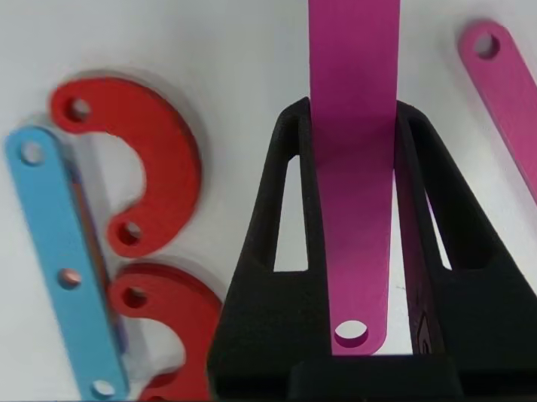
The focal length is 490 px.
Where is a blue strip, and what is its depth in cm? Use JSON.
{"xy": [32, 147], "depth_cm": 18.3}
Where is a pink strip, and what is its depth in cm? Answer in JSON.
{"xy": [498, 71], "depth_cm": 17.1}
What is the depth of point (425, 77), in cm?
17.7
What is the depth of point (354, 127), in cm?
12.3
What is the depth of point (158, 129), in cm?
17.7
